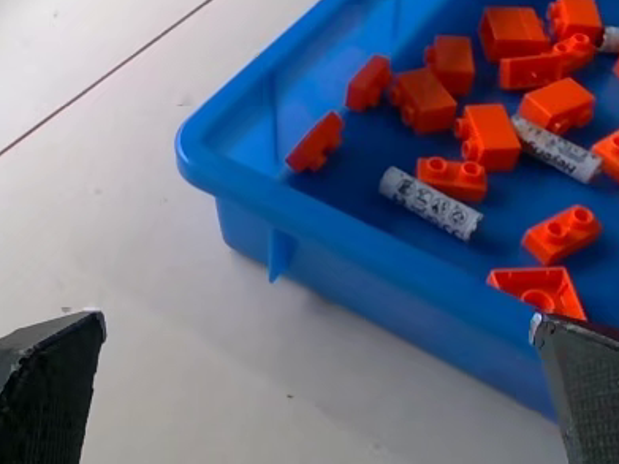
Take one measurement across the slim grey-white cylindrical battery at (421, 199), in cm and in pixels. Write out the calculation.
Physical size ≈ 4.5 cm
Endpoints: (382, 178), (475, 228)
Size in pixels = √((475 − 382)² + (228 − 178)²) = 106 px
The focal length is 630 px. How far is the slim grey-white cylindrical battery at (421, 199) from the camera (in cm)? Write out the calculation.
Distance from the camera = focal length × physical size / size in pixels = 630 × 4.5 / 106 = 26.7 cm
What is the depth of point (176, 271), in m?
0.260
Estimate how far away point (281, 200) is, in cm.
20.7
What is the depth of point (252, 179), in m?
0.211
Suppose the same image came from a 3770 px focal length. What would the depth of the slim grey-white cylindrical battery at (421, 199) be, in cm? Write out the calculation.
Distance from the camera = focal length × physical size / size in pixels = 3770 × 4.5 / 106 = 160.0 cm
